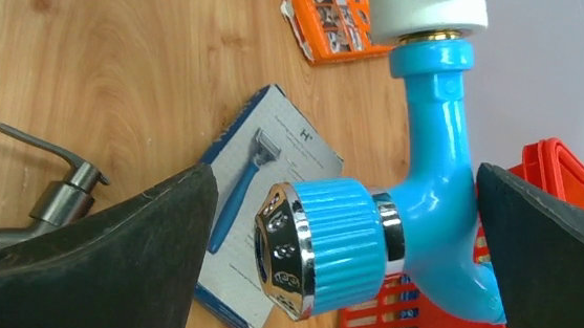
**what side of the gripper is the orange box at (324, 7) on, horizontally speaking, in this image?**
left

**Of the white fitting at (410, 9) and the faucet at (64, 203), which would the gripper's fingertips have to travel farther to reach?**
the faucet

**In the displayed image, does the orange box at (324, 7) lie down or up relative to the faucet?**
up

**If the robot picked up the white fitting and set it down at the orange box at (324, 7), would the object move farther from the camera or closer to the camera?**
farther

